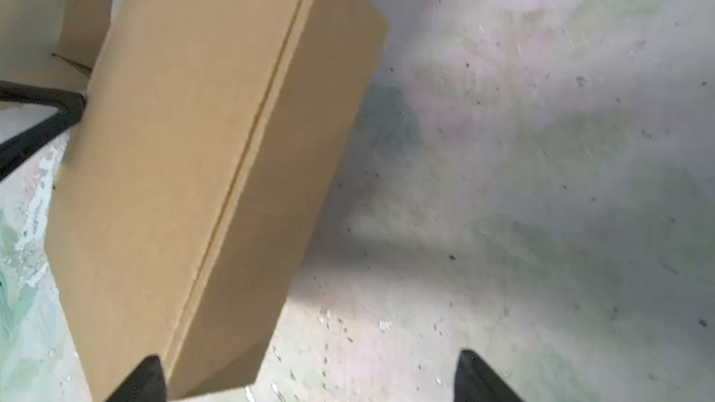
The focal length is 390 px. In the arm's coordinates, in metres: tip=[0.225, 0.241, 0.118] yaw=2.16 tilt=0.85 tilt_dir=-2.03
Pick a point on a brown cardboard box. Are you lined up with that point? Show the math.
Brown cardboard box: at (239, 56)
Where the gripper would land if lowered vertically: (409, 315)
Error right in the image ≈ -0.032 m
Error up in the image ≈ 0.092 m
Image right, in the arm's axes = (cos(yaw), sin(yaw)) = (cos(2.16), sin(2.16)) = (-0.556, 0.831)
Image up, in the arm's axes = (-sin(yaw), cos(yaw)) = (-0.831, -0.556)
Move = error right × image right + error up × image up = -0.032 × (-0.556, 0.831) + 0.092 × (-0.831, -0.556) = (-0.059, -0.078) m
Target = tip + move = (0.225, 0.241) + (-0.059, -0.078) = (0.166, 0.163) m
Length of the move = √((-0.059)² + (-0.078)²) = 0.098 m
Lined up (within 0.02 m)? 0.098 ≥ 0.02, so no
